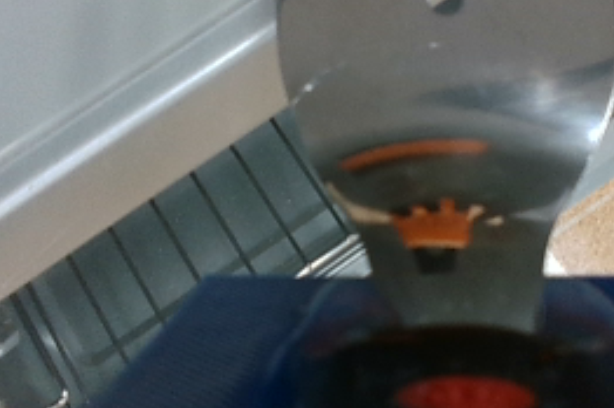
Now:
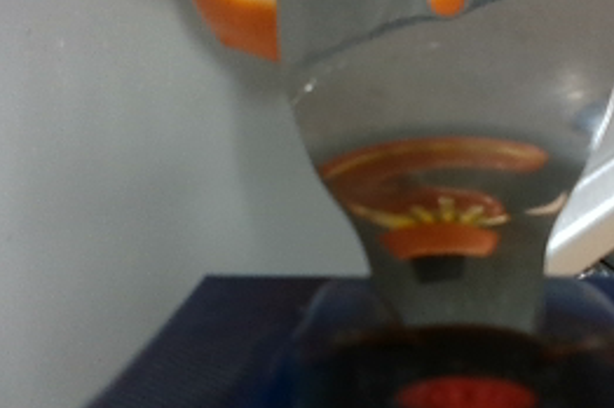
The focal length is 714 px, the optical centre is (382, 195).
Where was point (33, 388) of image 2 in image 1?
[10, 8]
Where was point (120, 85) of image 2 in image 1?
out of view
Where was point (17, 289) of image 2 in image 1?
out of view
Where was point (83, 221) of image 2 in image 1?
out of view
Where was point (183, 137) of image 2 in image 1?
out of view
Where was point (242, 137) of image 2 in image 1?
out of view
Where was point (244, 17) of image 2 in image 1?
out of view
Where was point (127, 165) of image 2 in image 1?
out of view
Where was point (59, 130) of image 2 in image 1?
out of view
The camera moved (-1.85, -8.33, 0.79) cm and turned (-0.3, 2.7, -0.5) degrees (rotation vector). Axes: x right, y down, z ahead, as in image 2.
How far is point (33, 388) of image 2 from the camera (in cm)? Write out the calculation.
Same point in image 1: (10, 8)
Lens distortion: small
With the camera's turn undone = (10, 8) rotated by (0.3, -2.7, 0.5) degrees = (-33, -4)
Parallax in y = -4 − 388 = -392 px
Pixels from centre = -4 − 195 = -199 px
Depth = (focal length × move down − pixels from centre × move ahead) ÷ parallax = (714 × (-8.33) − (-199) × 0.79) ÷ (-392) = (-5947.62 − (-157.21)) ÷ (-392) = -5790.41 ÷ (-392) = 14.8 cm
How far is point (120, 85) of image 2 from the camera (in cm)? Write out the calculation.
Same point in image 1: out of view, so can't triangulate
Depth by eye ≈ 16.3 cm
